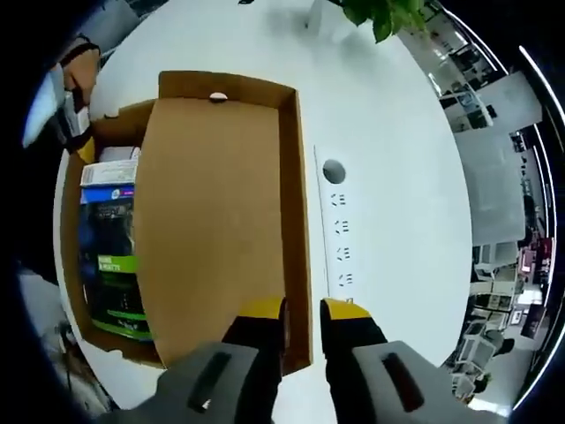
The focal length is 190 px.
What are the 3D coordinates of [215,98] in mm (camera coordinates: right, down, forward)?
(-87, -130, 162)

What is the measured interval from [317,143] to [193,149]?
7.55 inches

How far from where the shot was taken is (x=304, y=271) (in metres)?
0.159

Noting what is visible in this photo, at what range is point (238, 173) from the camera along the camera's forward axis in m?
0.172

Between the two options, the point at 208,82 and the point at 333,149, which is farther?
the point at 333,149

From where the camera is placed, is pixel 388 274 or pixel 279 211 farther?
pixel 388 274

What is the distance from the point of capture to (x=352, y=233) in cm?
27.9

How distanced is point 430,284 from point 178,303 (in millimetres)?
472

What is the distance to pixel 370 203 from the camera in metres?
0.294

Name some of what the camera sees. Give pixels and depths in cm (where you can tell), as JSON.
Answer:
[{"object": "plant", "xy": [380, 13]}, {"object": "pouch", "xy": [110, 265]}, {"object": "opened lid", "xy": [216, 230], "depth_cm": 15.9}]

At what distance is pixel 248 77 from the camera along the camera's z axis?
0.477 ft

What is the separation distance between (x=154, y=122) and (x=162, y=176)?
6.4 cm

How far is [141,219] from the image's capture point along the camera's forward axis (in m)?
0.125

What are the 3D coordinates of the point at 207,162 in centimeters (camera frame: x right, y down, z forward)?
(-8.3, -5.2, 15.8)

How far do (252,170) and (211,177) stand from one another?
0.139 feet

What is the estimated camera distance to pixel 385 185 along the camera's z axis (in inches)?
12.16

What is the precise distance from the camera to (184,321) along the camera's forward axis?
0.437 ft

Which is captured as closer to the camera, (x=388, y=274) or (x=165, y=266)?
(x=165, y=266)
